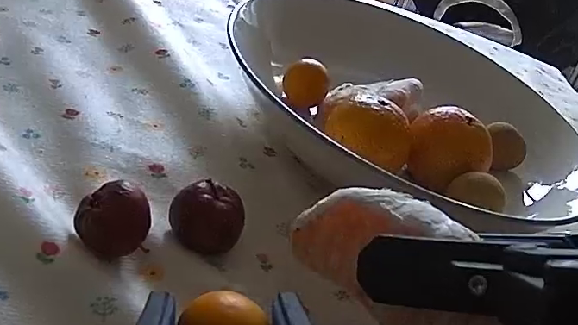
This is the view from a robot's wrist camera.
Measured side to side, is the dark red fruit at (x=111, y=216) larger than 0.046 m? (yes/no) Answer: No.
Find the real distance, not the image one, between the peeled pinkish segment at (x=346, y=220) and the white bowl at (x=365, y=40). Answer: 0.220 m.
